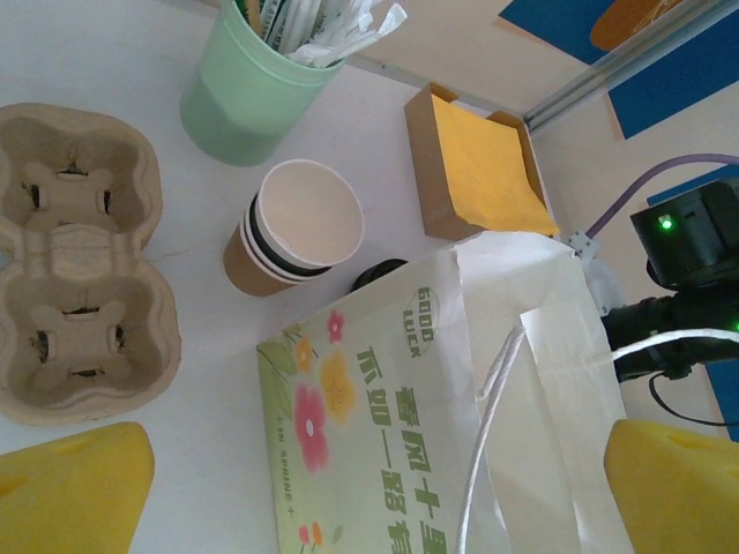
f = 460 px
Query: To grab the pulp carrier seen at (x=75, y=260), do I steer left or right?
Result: left
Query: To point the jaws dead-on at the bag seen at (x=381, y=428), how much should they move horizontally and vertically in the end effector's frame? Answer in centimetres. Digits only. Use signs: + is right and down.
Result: [+0.4, +11.2]
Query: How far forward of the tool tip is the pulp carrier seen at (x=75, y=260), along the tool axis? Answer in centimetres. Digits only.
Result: 19.4
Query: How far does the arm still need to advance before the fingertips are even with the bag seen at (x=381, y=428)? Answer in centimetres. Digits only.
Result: 12.0
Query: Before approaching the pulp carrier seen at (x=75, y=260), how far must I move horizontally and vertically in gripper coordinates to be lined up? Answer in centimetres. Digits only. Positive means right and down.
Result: [-19.2, +4.3]
